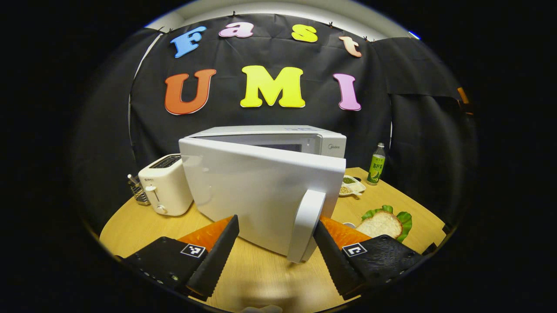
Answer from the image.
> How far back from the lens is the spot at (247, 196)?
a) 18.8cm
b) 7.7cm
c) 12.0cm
a
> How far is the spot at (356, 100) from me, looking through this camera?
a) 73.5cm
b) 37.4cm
a
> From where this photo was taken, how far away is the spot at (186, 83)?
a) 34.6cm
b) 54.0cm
b
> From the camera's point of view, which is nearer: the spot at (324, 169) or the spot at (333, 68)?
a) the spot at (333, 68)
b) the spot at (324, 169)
b
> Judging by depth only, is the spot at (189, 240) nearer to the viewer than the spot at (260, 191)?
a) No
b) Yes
b
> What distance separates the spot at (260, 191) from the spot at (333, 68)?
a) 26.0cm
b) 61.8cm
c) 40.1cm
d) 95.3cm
d
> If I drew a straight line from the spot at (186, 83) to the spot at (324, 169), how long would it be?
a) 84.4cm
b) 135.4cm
a
